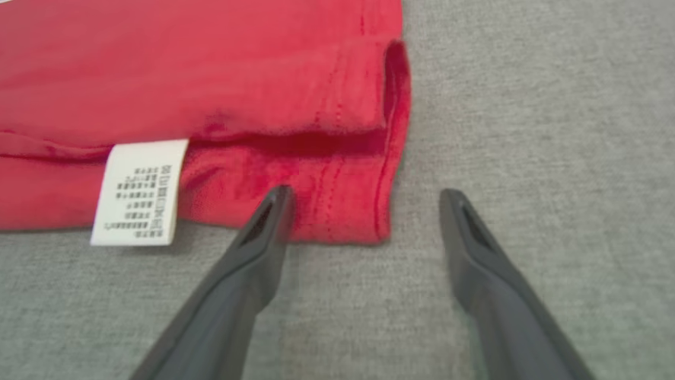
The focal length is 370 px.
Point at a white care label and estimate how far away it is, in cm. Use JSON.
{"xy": [140, 182], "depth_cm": 10.4}
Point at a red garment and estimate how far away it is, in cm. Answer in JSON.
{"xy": [218, 43], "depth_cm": 15.9}
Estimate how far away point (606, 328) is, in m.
0.081
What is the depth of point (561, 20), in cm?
13.9
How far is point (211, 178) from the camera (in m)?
0.110
